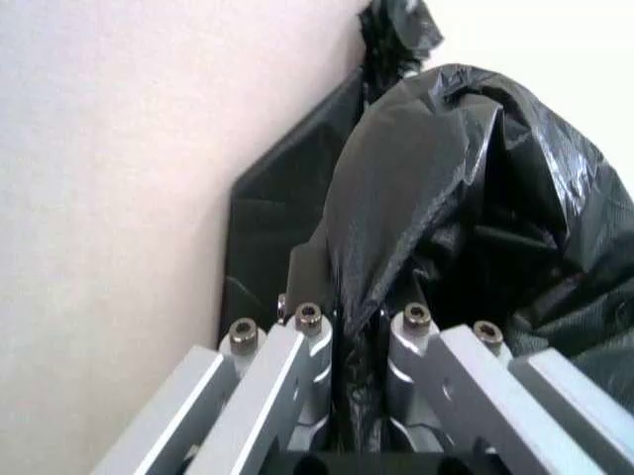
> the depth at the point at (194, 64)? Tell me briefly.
It's roughly 10.5 inches from the lens.
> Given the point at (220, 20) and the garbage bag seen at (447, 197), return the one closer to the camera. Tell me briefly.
Closer: the garbage bag seen at (447, 197)
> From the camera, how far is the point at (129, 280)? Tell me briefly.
Roughly 11.4 inches from the viewpoint.
